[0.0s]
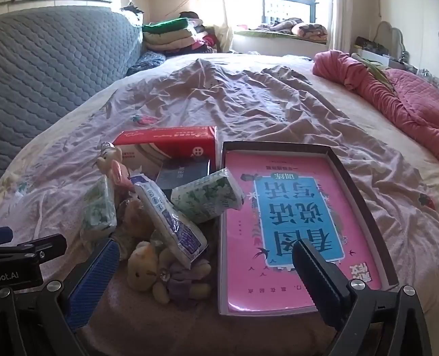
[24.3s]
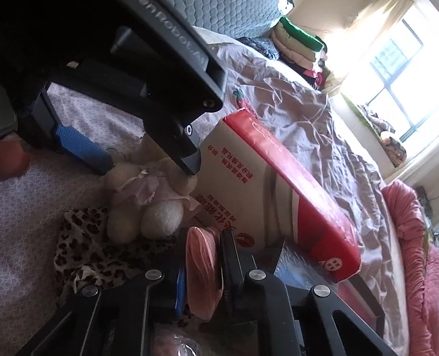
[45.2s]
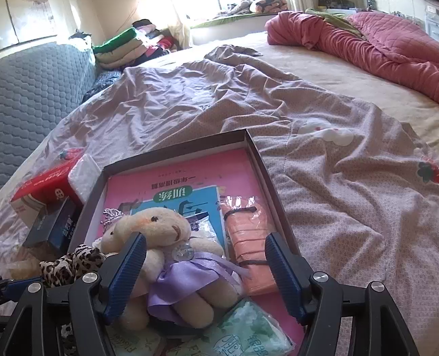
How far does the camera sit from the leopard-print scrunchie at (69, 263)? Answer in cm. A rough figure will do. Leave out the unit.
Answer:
12
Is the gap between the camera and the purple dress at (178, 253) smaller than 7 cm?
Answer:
No.
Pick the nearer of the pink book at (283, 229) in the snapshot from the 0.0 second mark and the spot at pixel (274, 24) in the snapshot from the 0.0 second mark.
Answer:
pink book at (283, 229) in the snapshot from the 0.0 second mark
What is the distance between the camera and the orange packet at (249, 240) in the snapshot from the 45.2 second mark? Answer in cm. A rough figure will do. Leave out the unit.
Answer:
16
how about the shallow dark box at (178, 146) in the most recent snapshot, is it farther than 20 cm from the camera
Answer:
Yes.
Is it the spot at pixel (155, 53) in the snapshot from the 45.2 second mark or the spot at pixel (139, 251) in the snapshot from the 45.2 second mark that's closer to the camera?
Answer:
spot at pixel (139, 251) in the snapshot from the 45.2 second mark
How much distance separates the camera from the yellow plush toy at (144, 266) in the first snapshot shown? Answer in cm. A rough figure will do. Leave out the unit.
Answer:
20
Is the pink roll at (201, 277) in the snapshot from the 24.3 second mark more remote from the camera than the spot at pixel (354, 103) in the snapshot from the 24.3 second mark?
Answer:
No.
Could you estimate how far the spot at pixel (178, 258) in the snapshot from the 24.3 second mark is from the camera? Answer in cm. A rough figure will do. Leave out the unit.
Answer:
9
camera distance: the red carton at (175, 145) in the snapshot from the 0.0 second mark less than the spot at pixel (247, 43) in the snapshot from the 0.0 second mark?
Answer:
Yes.
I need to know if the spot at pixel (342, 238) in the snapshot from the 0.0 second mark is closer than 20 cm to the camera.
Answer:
No.
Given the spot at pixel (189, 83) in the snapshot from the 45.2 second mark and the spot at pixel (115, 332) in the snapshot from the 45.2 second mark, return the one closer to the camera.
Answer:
spot at pixel (115, 332) in the snapshot from the 45.2 second mark
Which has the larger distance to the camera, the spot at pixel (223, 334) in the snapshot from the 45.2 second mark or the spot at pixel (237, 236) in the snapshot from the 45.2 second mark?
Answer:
spot at pixel (237, 236) in the snapshot from the 45.2 second mark
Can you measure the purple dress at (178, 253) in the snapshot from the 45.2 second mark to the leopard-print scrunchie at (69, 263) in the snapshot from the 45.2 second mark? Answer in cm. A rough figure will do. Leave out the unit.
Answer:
9
